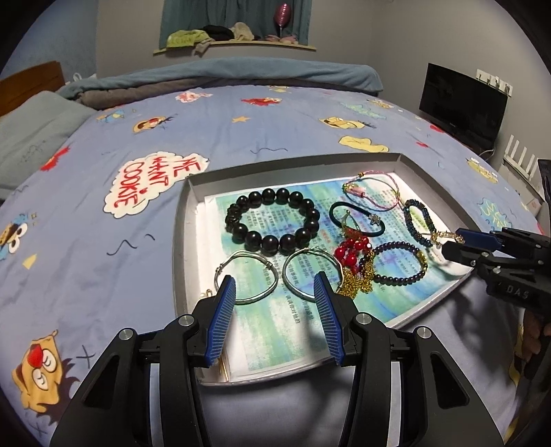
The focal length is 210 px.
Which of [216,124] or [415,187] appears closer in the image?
[415,187]

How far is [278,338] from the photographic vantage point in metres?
0.125

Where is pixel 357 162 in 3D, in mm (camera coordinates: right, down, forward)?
(106, -84, 252)

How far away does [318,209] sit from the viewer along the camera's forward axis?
21.7 cm

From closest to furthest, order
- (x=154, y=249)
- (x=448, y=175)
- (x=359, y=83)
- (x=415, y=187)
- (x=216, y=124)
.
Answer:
(x=154, y=249)
(x=415, y=187)
(x=448, y=175)
(x=216, y=124)
(x=359, y=83)

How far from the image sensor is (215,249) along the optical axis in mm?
177

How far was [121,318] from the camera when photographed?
0.121m

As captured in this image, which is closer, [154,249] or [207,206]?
[154,249]

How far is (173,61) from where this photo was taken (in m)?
1.366

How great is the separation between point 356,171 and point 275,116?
293 millimetres

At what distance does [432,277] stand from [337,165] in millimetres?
170

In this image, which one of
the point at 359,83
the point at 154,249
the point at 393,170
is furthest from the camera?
the point at 359,83

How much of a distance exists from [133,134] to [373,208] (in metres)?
0.512

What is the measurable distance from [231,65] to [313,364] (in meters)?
1.113

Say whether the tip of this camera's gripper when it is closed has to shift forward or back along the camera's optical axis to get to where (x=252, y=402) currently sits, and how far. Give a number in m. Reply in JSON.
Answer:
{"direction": "back", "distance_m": 0.036}

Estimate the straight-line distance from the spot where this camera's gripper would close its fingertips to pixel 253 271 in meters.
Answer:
0.036

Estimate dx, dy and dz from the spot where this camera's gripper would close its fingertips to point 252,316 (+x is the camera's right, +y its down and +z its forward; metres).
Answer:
(-0.016, 0.027, 0.005)

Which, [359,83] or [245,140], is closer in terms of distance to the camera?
[245,140]

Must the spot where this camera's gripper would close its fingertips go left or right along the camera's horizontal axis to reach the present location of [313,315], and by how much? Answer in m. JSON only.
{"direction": "right", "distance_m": 0.027}

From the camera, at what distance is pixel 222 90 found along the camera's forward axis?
730 millimetres

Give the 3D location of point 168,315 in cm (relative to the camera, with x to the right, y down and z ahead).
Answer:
(-7.8, 6.4, 13.1)

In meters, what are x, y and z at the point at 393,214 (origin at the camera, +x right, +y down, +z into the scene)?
(0.135, -0.014, 0.215)

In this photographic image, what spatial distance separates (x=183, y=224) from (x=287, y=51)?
228.1cm

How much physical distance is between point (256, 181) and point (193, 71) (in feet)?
2.972

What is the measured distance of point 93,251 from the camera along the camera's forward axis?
0.157 m

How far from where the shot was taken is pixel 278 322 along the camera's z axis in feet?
0.436

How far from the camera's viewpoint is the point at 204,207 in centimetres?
21.3
